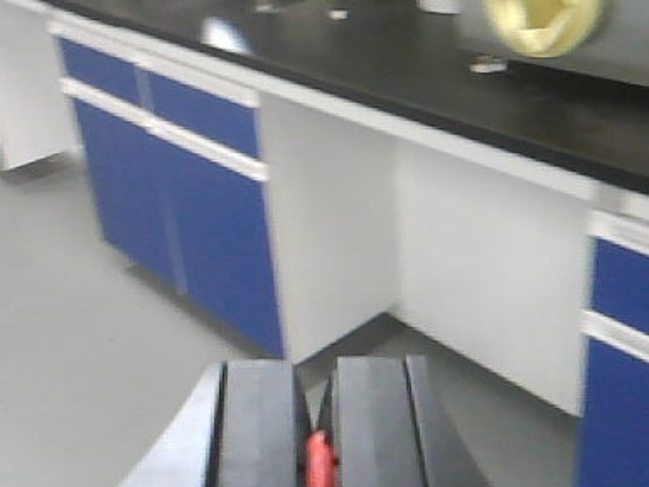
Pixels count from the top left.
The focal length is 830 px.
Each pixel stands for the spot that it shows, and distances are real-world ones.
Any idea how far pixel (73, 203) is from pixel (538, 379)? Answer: 5.1 ft
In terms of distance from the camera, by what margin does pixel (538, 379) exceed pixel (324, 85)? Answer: 1.4 ft
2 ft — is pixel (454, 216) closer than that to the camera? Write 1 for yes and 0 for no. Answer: 0
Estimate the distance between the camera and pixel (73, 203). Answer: 8.4 ft
